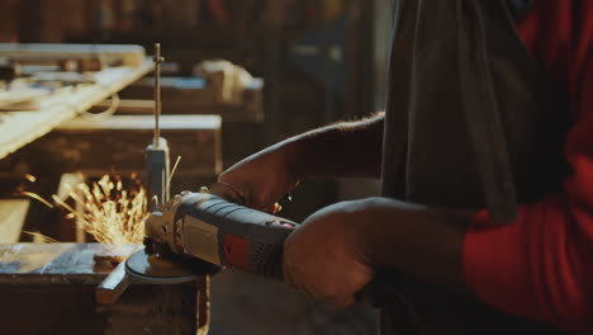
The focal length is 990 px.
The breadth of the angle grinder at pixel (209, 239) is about 10.3 cm.
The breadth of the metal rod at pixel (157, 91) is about 0.8 cm.
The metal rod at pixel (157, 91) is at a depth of 157.2 cm.
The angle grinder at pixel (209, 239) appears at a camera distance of 117.5 cm.
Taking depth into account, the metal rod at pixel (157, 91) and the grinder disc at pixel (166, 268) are 40.0 cm apart.
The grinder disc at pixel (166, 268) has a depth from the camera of 126.4 cm.
